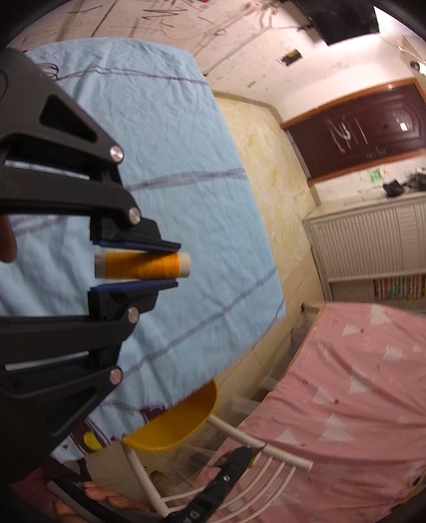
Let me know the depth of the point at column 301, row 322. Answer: That's 181.1 centimeters.
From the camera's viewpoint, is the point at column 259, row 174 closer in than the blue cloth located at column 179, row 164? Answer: no
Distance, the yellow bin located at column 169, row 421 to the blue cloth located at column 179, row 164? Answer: Approximately 48.7 centimeters.
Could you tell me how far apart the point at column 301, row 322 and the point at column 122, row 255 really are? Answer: approx 200.4 centimeters
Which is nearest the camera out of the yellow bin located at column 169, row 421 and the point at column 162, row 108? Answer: the point at column 162, row 108
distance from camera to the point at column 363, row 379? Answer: Depth: 89.1 centimeters.
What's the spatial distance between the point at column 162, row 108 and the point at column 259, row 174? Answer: Roughly 156.9 centimeters.
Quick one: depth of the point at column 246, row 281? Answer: It's 27.5 centimeters away.
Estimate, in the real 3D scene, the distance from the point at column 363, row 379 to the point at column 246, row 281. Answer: It comes to 130.1 centimeters.
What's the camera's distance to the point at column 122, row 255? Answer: About 10.1 centimeters from the camera.
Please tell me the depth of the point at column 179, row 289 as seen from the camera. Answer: Depth: 21.1 centimeters.
